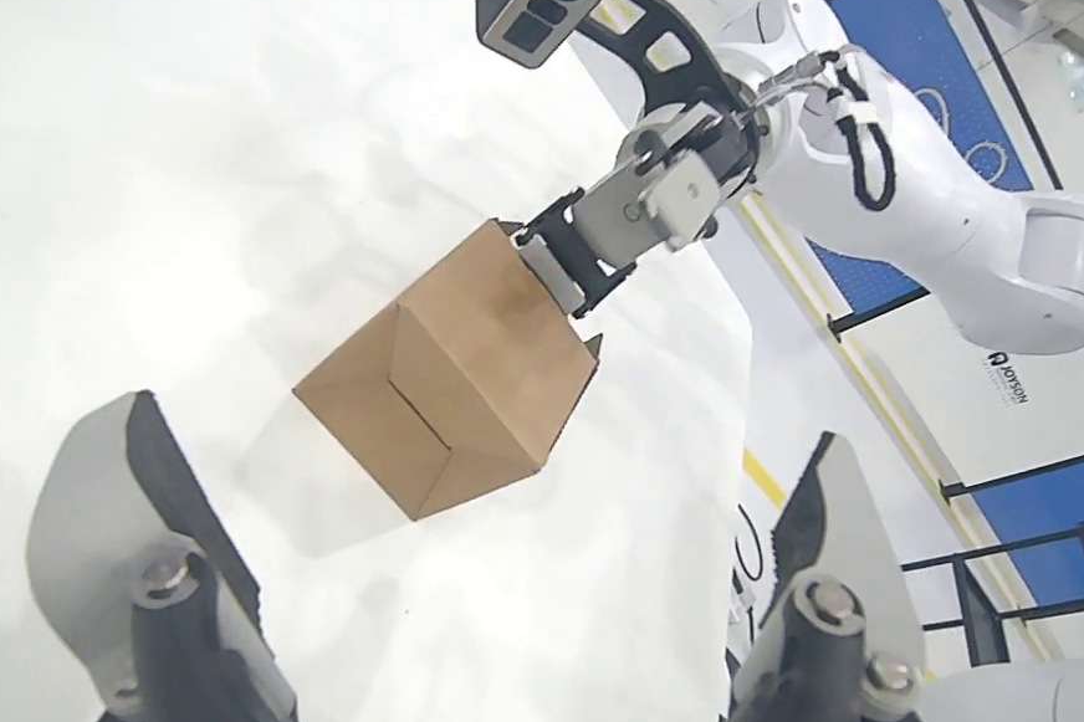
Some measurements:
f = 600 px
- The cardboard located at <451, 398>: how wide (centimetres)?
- 11.1 cm.
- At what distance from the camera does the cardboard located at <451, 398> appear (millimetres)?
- 220 mm.
